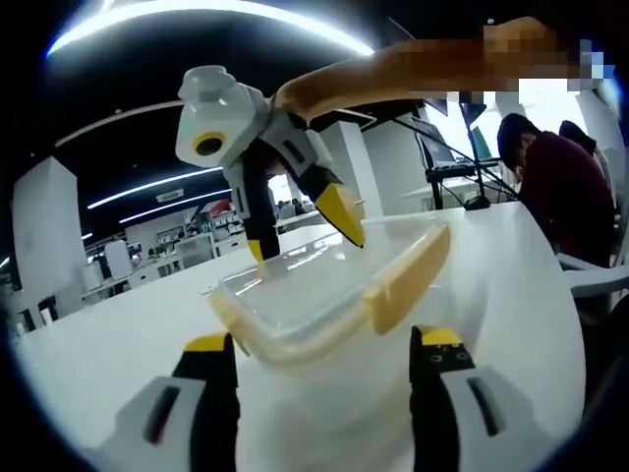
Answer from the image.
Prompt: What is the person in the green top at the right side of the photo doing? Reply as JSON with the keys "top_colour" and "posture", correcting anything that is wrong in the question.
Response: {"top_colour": "dark red, not green", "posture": "sitting and leaning forward"}

Prompt: Looking at this photo, would you say the spot at <438, 147> is nearer to the camera than the spot at <409, 274>?
Response: no

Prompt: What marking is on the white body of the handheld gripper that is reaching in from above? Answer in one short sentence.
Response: It has a yellow ring around a dark round centre.

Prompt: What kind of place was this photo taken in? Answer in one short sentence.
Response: It was taken in a large indoor room that looks like an office or lab, with white desks and a dark ceiling.

Prompt: What's the difference between how far the spot at <461, 240> is and how far the spot at <395, 394> is from the camera? Roughly is fine.
Response: 220 millimeters

